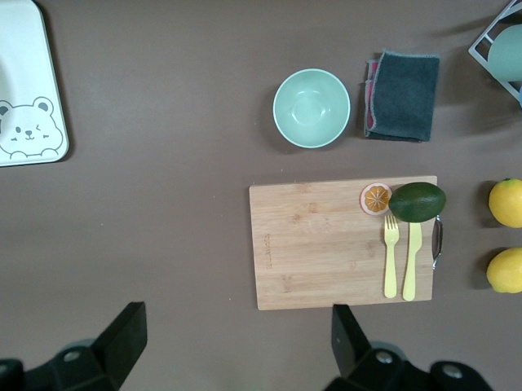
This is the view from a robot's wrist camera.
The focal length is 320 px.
- width across the green bowl: 12.0 cm
- camera depth of the green bowl: 52.3 cm
- the green bowl near 312,99 to the cutting board near 320,248 straight line: 26.2 cm
